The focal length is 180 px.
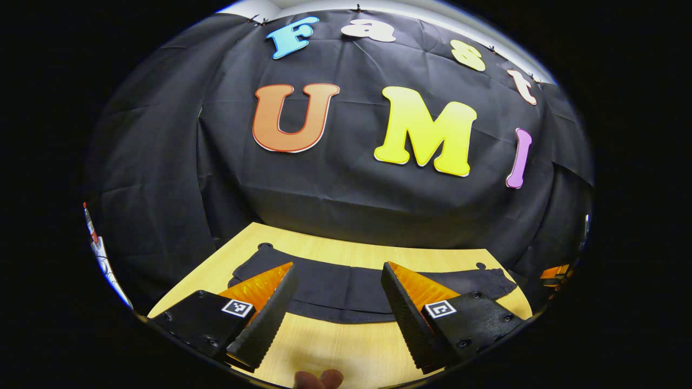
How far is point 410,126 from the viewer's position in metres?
0.463

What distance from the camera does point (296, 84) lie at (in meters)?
0.474

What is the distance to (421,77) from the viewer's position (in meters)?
0.405

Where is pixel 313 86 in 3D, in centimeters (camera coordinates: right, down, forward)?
(-10.7, -43.3, 46.8)

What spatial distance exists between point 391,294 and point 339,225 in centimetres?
49.7

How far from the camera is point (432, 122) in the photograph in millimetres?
451

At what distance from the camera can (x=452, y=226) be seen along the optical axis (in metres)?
0.570

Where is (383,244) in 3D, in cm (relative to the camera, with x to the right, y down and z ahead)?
(15.0, 20.6, 64.1)

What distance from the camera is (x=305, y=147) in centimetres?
52.6

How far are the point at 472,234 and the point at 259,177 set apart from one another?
891mm

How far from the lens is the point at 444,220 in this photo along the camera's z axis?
0.559 m

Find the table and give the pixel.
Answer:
[346,351]

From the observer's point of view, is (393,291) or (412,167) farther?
(412,167)

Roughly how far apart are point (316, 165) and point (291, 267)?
447 mm

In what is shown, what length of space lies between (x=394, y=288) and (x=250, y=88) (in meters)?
0.795

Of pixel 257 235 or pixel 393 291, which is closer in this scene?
pixel 393 291

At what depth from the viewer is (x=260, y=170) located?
55.5 centimetres

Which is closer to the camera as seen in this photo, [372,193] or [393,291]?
[393,291]
